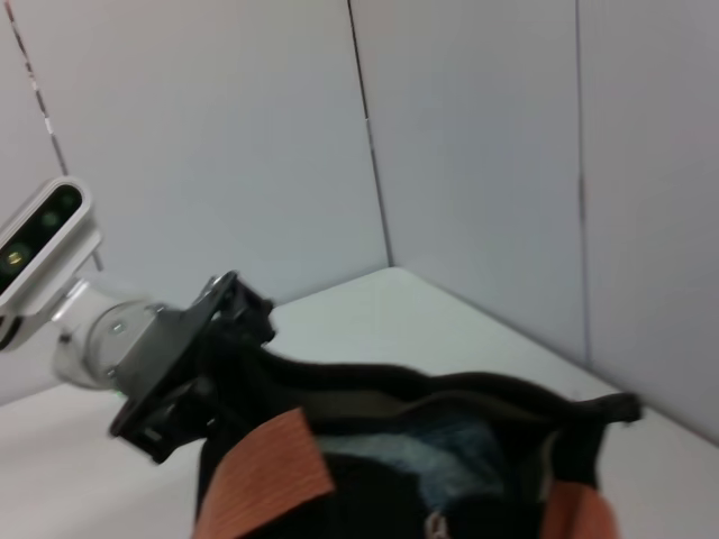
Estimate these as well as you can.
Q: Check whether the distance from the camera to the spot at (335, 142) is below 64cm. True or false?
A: False
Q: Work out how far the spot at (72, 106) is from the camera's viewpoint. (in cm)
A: 77.0cm
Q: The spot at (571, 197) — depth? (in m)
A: 0.641m
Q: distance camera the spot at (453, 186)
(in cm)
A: 81.5cm
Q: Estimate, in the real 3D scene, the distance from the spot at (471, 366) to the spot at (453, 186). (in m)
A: 0.216m
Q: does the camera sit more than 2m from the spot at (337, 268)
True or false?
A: False
